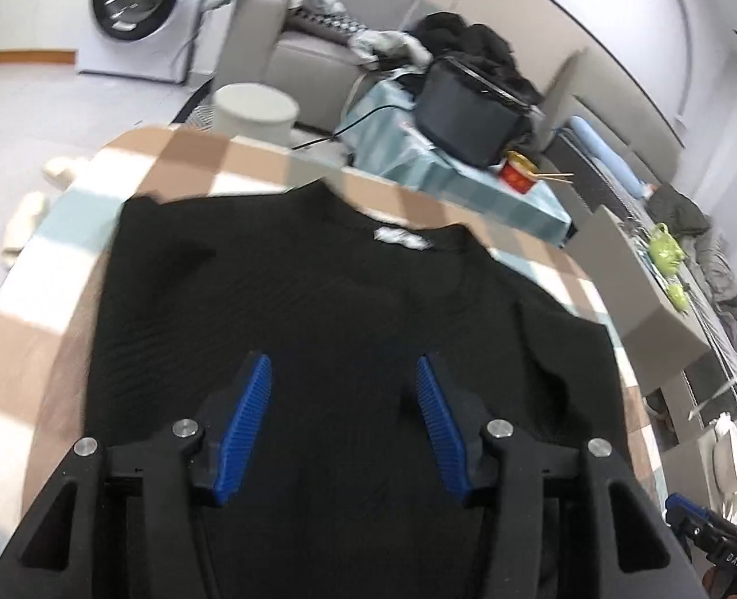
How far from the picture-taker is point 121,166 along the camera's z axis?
255mm

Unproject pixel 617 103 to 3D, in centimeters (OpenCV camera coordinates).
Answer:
(228.5, -166.5, 220.4)

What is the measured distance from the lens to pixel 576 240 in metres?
0.90

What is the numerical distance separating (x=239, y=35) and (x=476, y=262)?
1.30m

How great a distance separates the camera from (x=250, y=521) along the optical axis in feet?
0.46

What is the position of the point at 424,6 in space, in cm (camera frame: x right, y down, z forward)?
(38.1, -175.1, 157.1)

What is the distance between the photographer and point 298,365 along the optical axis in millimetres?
201

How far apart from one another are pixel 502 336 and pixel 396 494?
18.1 centimetres

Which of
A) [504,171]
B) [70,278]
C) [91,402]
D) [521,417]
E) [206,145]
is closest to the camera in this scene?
[91,402]

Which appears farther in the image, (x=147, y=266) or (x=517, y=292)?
(x=517, y=292)

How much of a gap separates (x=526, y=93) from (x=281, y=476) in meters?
1.48

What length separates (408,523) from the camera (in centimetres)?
17.5

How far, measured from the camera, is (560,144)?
2266 millimetres

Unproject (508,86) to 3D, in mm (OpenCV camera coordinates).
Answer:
(542, -779, 1068)

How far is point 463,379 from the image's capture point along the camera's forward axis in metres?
0.26

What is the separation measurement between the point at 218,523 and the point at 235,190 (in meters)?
0.27

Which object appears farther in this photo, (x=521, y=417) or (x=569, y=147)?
(x=569, y=147)

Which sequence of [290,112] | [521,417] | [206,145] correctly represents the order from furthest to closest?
[290,112] → [206,145] → [521,417]

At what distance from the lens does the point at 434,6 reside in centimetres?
160.7

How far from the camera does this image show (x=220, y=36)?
118.2 cm

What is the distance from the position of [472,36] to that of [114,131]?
1861 millimetres

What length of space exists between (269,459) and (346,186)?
30.0 centimetres

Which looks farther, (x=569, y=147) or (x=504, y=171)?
(x=569, y=147)
